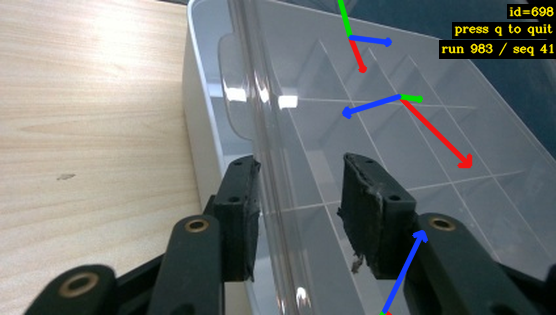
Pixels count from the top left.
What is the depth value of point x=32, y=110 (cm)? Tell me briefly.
About 18.5 centimeters.
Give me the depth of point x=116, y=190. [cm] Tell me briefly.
I'd estimate 17.9 centimeters.
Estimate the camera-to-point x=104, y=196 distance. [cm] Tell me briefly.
Around 17.5 centimeters.
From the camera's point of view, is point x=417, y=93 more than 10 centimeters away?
Yes.
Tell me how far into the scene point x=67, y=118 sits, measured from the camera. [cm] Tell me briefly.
The camera is 19.2 centimeters from point x=67, y=118.
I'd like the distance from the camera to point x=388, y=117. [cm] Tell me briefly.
Depth: 21.9 centimeters.
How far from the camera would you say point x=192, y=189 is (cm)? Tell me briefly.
It's about 20.0 centimeters away.
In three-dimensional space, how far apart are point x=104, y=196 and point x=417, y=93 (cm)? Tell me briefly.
I'd say 25.5 centimeters.
